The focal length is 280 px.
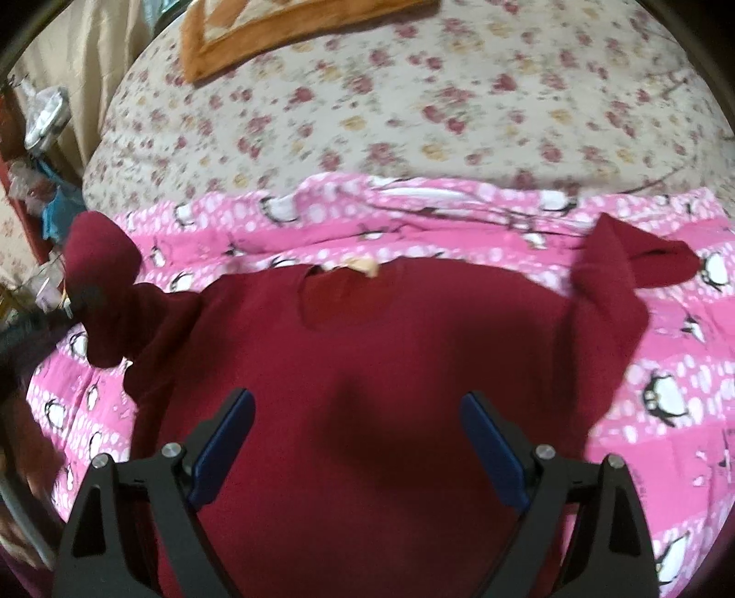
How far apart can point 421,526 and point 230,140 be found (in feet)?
1.58

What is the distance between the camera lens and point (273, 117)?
0.29 meters

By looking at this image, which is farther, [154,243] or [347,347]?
[154,243]

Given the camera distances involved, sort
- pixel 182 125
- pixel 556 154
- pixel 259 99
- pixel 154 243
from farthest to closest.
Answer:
pixel 154 243 > pixel 182 125 > pixel 259 99 > pixel 556 154

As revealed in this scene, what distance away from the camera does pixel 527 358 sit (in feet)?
0.55

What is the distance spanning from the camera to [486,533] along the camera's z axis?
0.11m

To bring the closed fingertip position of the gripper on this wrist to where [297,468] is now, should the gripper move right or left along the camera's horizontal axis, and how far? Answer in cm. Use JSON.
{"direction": "left", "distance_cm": 3.8}

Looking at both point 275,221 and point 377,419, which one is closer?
point 377,419

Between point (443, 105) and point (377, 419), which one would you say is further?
point (443, 105)

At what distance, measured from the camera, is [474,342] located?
0.19 m

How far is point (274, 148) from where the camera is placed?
0.31 m

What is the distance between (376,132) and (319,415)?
11.51 inches

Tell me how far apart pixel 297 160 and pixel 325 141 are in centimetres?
4.2

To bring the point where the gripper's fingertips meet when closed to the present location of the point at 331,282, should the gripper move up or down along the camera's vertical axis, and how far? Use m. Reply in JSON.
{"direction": "up", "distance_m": 0.067}

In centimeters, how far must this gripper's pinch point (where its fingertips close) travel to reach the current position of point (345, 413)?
5.9

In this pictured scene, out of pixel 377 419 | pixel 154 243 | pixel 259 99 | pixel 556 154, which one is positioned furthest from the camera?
pixel 154 243

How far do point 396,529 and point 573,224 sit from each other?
318 mm

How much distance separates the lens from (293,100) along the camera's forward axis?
28.0cm

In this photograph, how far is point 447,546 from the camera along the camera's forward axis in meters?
0.11

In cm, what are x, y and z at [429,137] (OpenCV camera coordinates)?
(8.1, -19.2, 25.4)

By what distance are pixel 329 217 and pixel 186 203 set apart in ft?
0.81

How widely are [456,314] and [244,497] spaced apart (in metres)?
0.20

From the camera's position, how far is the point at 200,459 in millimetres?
68

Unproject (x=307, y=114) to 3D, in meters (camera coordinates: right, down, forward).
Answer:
(-0.059, -0.250, 0.286)

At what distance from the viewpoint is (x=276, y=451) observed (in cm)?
17.0

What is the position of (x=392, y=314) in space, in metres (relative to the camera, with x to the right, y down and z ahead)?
(0.030, 0.000, 0.224)

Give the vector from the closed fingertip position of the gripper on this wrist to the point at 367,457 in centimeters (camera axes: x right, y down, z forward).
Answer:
(0.7, 5.1, 2.8)
